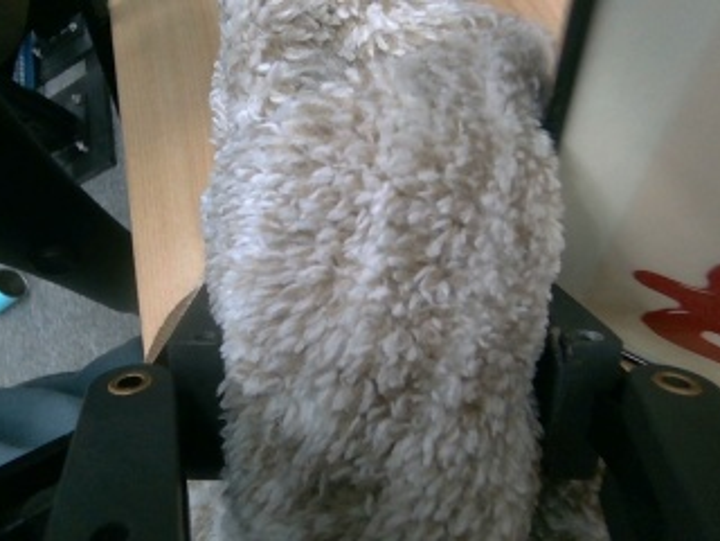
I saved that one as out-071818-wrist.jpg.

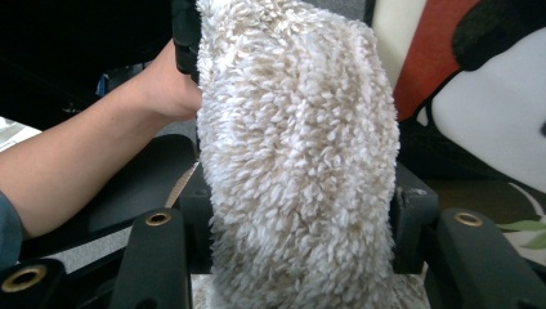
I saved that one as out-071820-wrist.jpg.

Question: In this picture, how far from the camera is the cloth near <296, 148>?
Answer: approx. 2.7 inches

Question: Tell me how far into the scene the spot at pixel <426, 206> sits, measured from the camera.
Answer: approx. 2.8 inches

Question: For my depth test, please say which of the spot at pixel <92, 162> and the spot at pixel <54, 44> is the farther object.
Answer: the spot at pixel <54, 44>

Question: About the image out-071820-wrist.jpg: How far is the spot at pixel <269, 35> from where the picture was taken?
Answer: approx. 2.9 inches

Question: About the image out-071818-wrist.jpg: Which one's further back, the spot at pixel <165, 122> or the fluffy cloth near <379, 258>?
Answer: the spot at pixel <165, 122>

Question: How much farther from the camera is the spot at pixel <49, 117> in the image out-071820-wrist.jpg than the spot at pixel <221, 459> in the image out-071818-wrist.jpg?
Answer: 39.2 inches

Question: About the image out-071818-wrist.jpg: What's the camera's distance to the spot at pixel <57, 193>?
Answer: approx. 9.2 inches

